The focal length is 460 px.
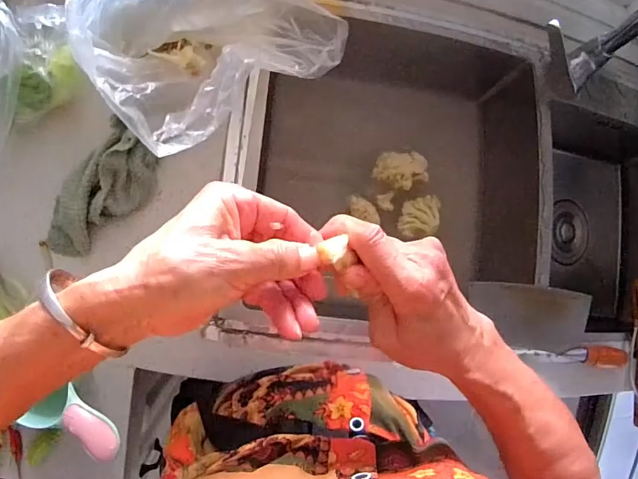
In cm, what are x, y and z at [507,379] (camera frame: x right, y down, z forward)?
(13.4, 9.6, 28.9)

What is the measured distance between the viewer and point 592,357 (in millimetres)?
528

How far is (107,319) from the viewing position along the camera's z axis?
204mm

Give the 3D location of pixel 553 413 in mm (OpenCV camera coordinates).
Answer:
(181, 129, 293)

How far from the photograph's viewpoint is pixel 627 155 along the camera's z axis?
744 millimetres

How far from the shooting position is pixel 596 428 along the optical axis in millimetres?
1376

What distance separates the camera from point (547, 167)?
0.554 metres

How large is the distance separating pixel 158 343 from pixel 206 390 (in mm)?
82

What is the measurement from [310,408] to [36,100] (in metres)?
0.420

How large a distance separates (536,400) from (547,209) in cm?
33.4

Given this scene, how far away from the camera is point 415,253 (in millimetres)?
264

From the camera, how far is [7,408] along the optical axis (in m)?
0.199

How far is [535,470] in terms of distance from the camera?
0.292m

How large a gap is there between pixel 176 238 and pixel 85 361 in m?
0.086

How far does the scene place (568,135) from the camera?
74.1cm

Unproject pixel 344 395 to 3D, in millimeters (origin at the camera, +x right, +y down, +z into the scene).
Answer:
(27, 142, 403)
